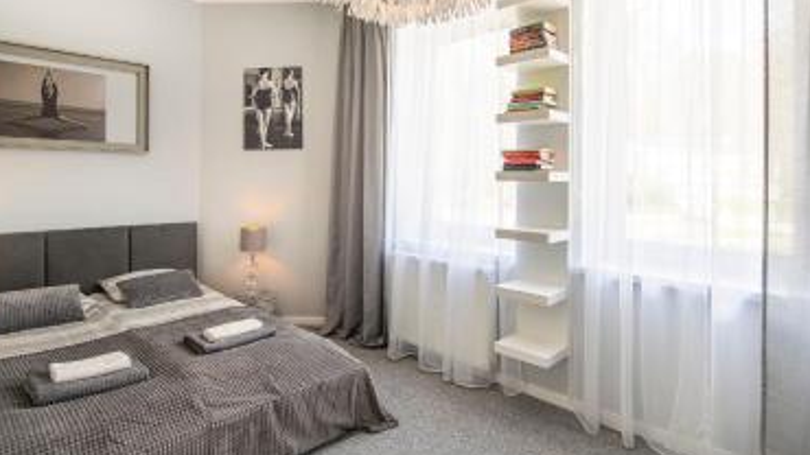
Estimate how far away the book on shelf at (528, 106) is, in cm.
256.5
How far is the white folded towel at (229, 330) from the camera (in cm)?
256.7
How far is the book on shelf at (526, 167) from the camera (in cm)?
260.4
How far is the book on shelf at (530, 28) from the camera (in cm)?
258.2
